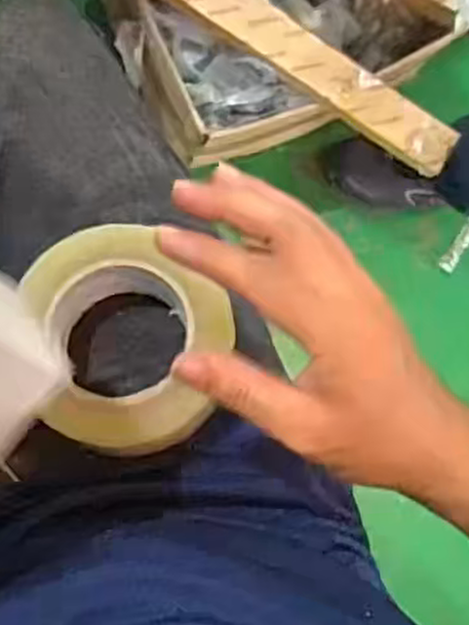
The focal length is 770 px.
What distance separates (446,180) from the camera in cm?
116.1

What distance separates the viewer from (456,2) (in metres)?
1.071

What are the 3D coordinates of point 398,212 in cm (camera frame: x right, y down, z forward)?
(25.8, -15.8, 125.3)

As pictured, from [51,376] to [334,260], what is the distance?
0.142 meters

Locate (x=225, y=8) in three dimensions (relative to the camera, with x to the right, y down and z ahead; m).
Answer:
(-0.012, -0.377, 0.972)

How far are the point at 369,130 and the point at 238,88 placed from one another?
179 mm

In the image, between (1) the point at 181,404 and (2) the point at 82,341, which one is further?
(2) the point at 82,341

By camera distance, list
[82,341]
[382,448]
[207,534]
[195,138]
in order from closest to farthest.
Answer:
[382,448], [207,534], [82,341], [195,138]

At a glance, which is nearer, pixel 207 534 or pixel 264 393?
pixel 264 393

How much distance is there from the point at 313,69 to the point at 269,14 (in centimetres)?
8.8

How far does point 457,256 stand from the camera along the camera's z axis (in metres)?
1.304

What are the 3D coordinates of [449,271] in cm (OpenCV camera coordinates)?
(34.7, -6.5, 128.4)

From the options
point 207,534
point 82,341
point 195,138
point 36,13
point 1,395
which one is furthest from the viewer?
point 195,138

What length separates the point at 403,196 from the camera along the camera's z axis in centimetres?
123.4

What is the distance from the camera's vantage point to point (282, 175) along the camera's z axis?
3.906 feet

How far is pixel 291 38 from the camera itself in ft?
3.253

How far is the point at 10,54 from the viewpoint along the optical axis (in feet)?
1.808

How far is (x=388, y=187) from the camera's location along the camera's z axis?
4.064 feet

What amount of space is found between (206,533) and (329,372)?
13.3cm

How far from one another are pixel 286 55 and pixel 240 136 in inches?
4.54

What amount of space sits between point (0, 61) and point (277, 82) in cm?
52.9

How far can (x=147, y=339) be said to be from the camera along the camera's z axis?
0.481 metres

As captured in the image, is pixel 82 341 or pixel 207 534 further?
pixel 82 341
